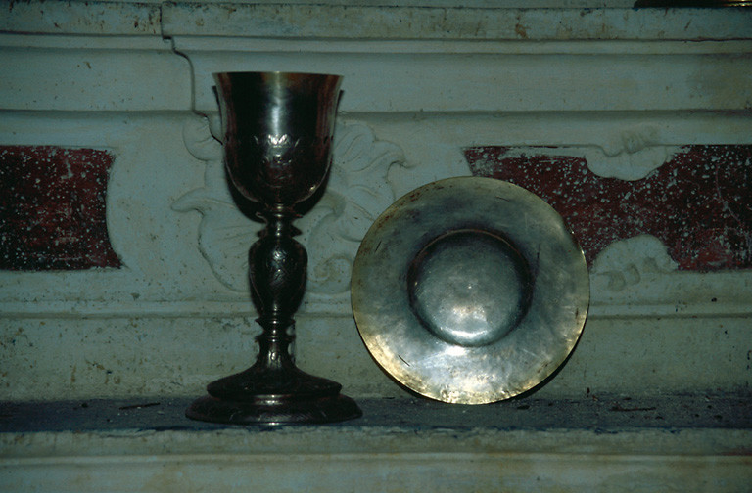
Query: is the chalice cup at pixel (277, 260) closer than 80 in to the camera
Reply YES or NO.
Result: YES
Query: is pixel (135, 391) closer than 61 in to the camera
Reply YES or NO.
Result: YES
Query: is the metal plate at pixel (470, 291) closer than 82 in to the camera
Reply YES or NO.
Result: YES
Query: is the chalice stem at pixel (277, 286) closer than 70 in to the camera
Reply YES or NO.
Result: YES
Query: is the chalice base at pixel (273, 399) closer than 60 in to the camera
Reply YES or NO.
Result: YES
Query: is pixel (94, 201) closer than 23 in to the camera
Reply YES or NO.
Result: NO
